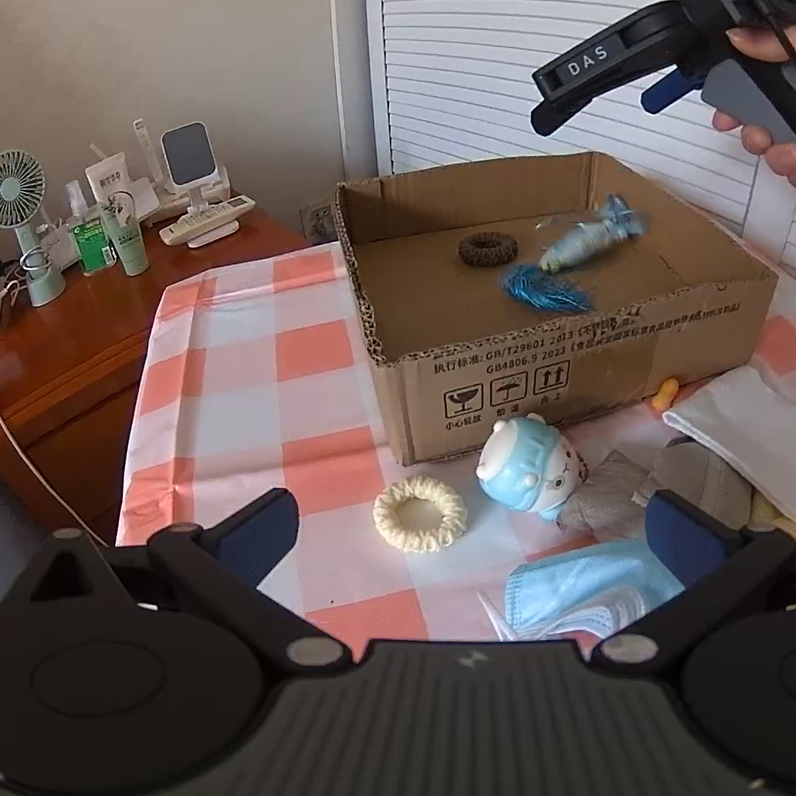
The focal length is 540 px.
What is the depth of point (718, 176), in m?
0.538
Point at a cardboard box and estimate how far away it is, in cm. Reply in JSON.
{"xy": [679, 298], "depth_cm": 27.3}
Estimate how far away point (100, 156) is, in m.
0.638
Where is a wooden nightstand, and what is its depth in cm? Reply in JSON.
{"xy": [65, 362], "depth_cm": 44.7}
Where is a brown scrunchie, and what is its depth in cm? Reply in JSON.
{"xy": [484, 249], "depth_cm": 41.8}
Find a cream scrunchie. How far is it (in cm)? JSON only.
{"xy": [412, 489], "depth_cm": 26.6}
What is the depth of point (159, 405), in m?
0.325
